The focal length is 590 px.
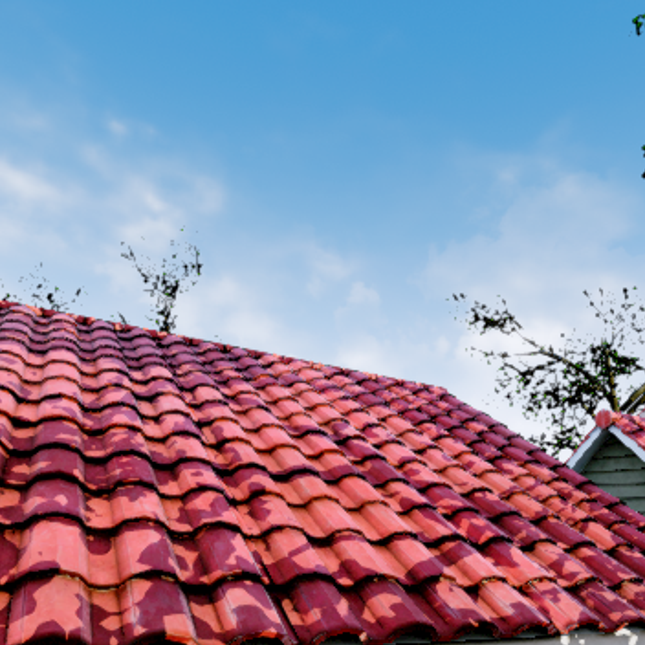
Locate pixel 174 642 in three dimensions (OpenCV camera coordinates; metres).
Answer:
(-0.75, 1.65, 2.80)

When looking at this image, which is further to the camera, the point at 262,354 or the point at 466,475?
the point at 262,354

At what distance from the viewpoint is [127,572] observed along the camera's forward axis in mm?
3080

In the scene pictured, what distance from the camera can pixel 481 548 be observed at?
475cm

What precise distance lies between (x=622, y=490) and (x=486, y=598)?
7406 millimetres

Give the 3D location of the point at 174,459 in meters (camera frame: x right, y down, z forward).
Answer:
(-1.19, 1.14, 4.66)

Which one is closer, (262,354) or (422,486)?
(422,486)

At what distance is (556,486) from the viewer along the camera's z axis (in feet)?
22.6

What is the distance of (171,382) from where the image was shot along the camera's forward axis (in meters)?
6.48

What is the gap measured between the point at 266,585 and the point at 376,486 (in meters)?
2.20

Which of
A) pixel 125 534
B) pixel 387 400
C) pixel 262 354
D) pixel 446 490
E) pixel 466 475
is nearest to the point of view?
pixel 125 534

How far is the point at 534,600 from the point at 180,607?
2723 mm

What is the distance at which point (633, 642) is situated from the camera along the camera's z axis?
4.12 meters

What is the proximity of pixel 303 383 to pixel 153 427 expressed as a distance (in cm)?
296

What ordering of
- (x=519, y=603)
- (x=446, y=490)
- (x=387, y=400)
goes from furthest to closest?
(x=387, y=400)
(x=446, y=490)
(x=519, y=603)

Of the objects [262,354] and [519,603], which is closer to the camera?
[519,603]

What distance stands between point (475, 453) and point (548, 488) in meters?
0.96

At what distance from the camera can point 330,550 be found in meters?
4.03

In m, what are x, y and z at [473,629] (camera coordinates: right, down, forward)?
(0.96, 1.96, 3.44)

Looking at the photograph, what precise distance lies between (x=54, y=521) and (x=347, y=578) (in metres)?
1.86

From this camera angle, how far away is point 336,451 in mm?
5755

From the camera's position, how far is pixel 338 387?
8248mm

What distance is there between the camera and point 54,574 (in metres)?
2.88
